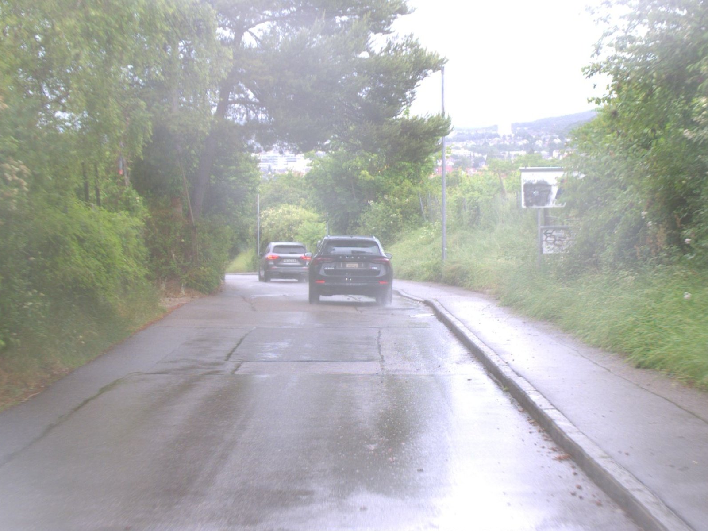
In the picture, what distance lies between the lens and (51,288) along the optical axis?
18.0 meters

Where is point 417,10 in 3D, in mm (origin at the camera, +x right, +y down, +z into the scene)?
(1642, -6508, 38882)

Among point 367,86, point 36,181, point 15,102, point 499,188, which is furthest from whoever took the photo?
point 499,188

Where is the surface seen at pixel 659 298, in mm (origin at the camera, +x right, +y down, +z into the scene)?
(3299, 349, 16342)

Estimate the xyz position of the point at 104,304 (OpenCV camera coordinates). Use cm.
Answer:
(-329, 51, 2005)

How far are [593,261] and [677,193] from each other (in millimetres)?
4889

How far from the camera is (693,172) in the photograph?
20.0 m

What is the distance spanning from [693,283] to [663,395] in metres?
4.82

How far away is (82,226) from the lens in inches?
722

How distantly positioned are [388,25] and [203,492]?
30011 millimetres

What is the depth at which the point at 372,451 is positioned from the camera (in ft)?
35.3

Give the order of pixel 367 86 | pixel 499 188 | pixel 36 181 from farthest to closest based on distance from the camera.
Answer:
pixel 499 188 → pixel 367 86 → pixel 36 181

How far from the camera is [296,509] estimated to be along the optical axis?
8.81 m

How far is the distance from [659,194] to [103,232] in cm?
769

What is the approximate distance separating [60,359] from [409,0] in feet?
79.1

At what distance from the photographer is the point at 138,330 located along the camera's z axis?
2036cm

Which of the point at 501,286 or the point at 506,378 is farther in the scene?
the point at 501,286

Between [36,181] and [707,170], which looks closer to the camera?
[36,181]

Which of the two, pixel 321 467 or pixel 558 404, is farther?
pixel 558 404

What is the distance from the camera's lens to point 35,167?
1338 cm

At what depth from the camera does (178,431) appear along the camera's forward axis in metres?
12.1

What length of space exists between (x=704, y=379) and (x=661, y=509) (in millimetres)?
5581

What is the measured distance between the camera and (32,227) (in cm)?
1475
